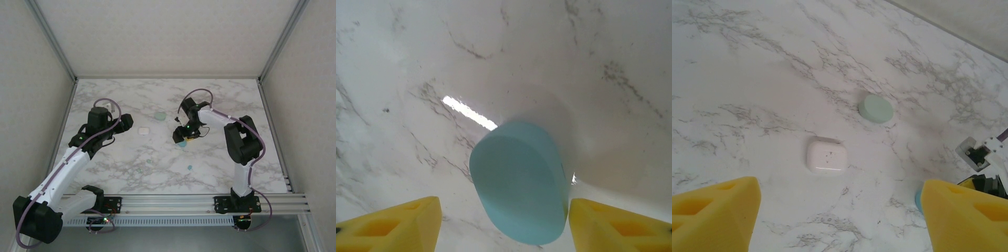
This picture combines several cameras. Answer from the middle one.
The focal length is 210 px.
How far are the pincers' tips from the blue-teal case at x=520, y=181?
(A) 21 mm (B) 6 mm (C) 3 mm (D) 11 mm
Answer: (A)
